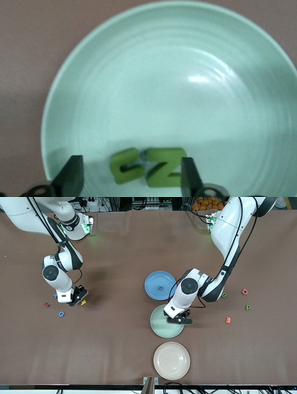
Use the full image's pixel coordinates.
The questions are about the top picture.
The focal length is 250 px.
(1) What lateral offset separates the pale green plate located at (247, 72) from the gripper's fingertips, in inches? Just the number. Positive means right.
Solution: +3.6
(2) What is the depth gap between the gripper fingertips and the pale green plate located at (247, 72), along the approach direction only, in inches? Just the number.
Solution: 1.5
